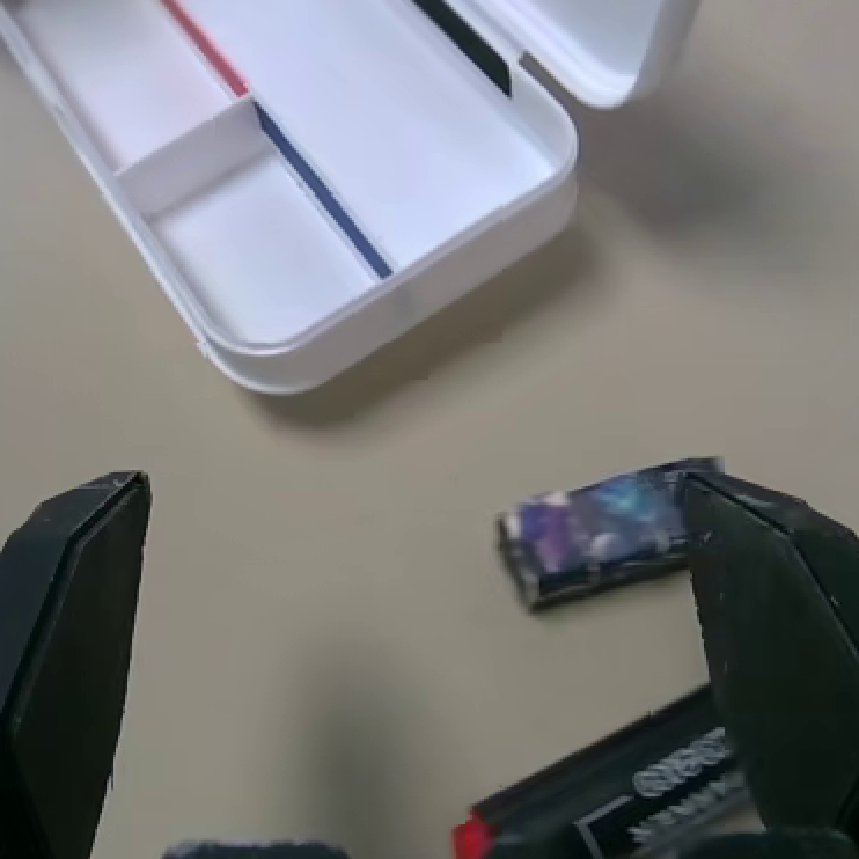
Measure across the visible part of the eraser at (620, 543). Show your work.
Real span: about 1.9 cm
Edges: (602, 480), (631, 582)
Apparent span = sqrt((631 - 602)^2 + (582 - 480)^2) = 106 px
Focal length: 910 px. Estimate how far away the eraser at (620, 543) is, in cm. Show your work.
Depth = focal length * real span / apparent span = 910 * 1.9 / 106 = 16.3 cm
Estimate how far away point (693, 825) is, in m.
0.134
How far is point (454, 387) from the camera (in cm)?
17.7
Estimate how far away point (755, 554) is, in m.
0.100
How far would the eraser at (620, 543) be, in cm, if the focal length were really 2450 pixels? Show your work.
Depth = focal length * real span / apparent span = 2450 * 1.9 / 106 = 43.9 cm
